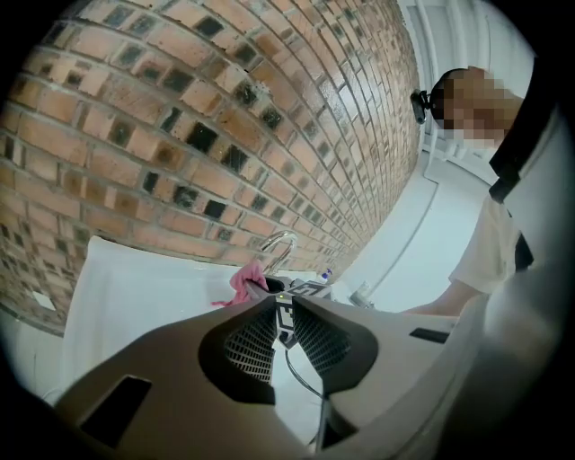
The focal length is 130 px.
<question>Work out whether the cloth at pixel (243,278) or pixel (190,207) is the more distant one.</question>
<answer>The cloth at pixel (243,278).</answer>
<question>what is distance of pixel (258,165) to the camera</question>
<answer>Roughly 29.6 cm.</answer>
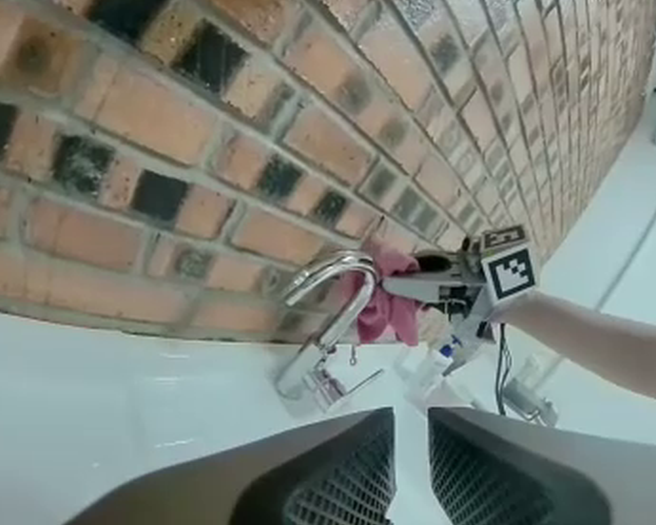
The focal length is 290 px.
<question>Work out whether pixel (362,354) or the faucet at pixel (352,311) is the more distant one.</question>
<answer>Pixel (362,354).</answer>
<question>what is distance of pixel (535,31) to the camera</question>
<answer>Roughly 30.4 cm.</answer>
